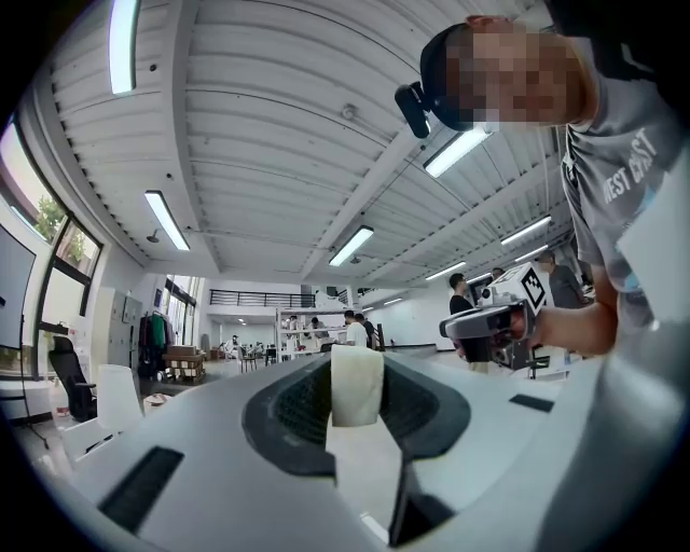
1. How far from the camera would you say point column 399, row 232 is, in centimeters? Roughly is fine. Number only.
289
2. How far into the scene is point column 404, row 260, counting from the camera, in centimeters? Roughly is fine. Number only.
378
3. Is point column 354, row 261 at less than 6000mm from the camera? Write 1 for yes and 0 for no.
1
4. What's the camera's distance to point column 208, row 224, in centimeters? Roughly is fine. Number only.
197
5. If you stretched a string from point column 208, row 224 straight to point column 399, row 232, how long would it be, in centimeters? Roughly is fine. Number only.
320
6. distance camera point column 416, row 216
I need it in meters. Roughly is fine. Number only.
2.46
